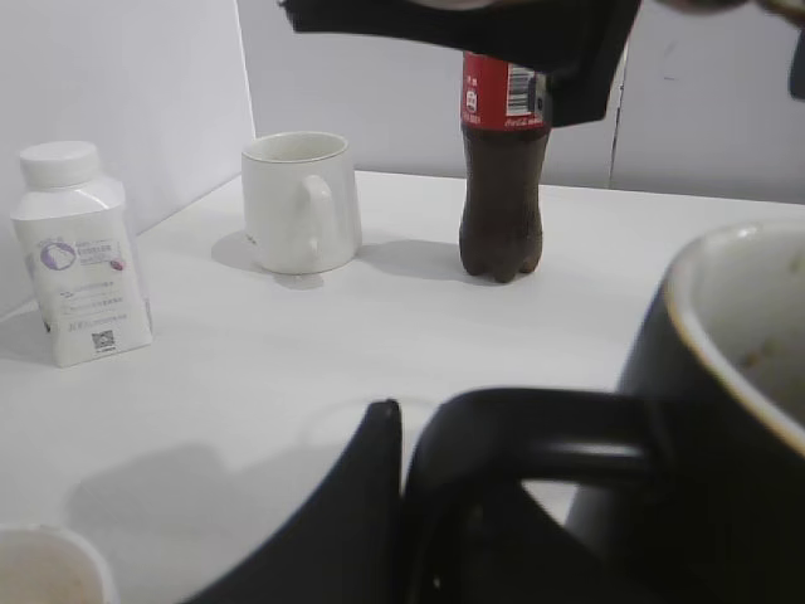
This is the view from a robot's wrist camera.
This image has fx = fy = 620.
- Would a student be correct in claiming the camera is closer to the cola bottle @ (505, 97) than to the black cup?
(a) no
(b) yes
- (a) no
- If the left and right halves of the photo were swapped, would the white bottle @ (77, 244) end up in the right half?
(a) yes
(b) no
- (a) yes
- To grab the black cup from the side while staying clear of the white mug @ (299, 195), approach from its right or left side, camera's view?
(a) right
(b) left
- (a) right
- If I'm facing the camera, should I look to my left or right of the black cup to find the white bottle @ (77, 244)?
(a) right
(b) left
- (a) right
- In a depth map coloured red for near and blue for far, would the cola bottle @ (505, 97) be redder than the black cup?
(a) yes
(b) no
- (b) no
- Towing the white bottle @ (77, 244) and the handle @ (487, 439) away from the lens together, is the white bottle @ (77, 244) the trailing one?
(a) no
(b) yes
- (a) no
